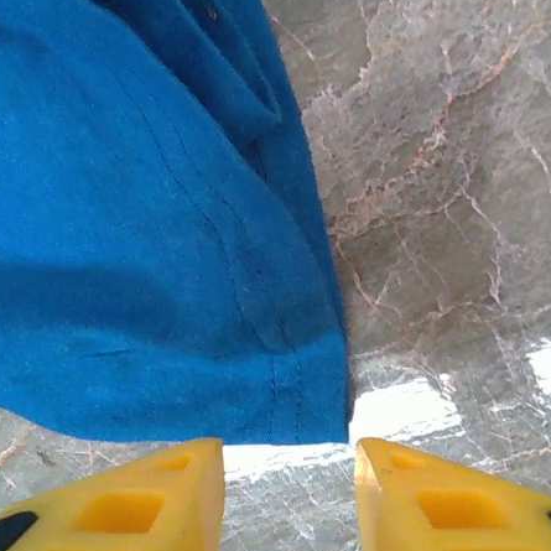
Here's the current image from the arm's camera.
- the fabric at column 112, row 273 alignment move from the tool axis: 4.4cm to the left, then 2.1cm up
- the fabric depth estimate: 12.0cm
